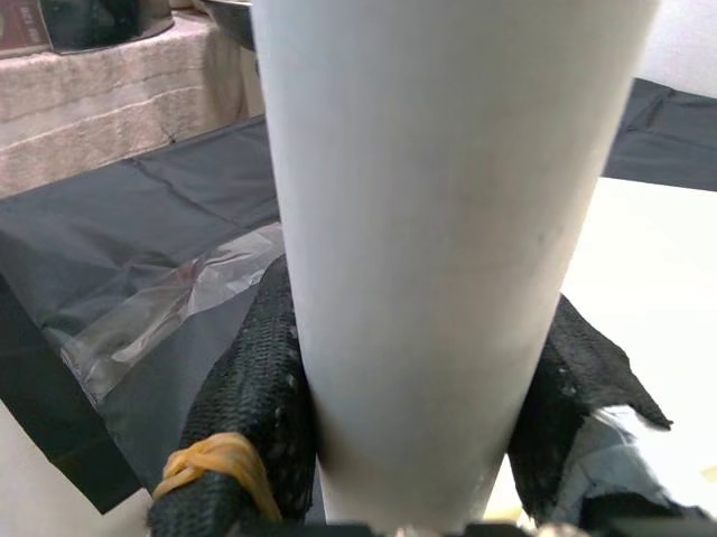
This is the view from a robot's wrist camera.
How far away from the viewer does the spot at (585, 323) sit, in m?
0.068 m.
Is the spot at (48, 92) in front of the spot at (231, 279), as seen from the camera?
No.
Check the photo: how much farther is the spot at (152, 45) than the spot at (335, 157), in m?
0.778 m.
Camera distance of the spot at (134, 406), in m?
0.273 m.
